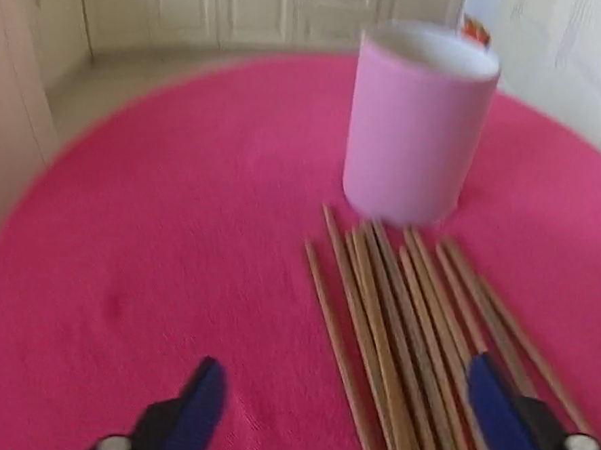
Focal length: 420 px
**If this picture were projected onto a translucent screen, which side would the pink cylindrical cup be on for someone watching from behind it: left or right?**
left

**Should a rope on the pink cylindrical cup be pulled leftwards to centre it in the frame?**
yes

